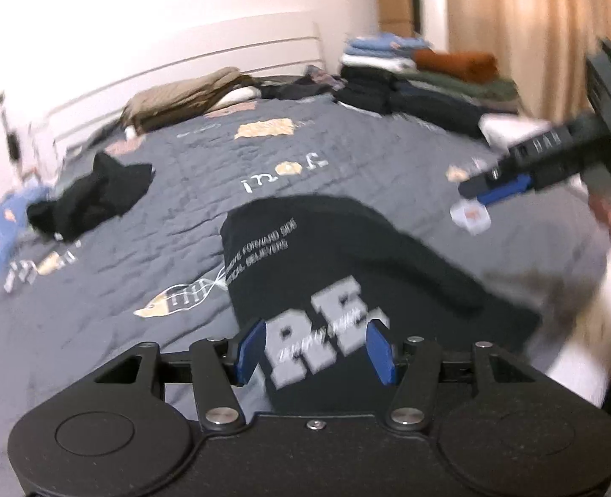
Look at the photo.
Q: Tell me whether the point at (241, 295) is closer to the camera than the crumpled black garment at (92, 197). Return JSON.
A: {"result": true}
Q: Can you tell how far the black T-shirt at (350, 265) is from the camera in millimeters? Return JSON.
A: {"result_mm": 330}
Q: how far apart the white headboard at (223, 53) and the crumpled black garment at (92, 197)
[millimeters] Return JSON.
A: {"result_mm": 1414}
